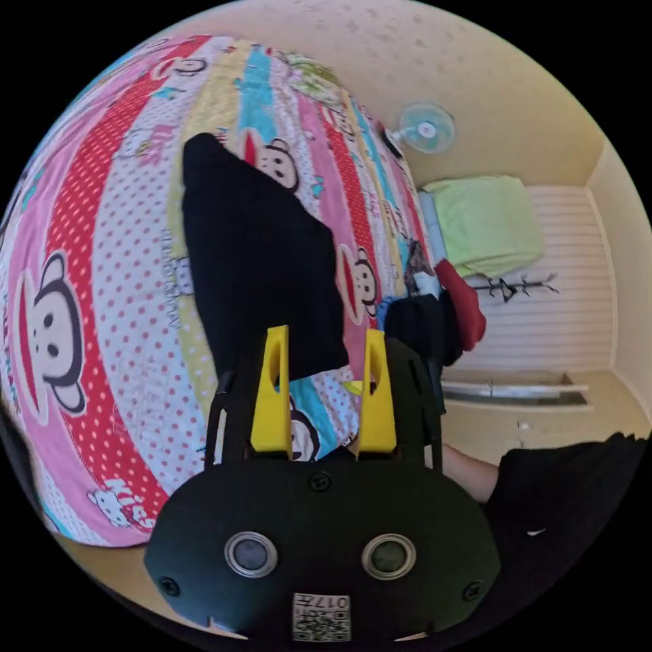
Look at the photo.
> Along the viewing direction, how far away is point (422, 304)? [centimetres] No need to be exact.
54 centimetres.
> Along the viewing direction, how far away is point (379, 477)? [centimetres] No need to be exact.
5 centimetres.
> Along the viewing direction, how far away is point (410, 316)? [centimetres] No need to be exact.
55 centimetres.
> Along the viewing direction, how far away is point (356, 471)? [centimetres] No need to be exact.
5 centimetres.
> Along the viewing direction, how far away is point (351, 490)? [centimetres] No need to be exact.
4 centimetres.
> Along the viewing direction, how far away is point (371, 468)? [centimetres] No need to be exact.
5 centimetres.
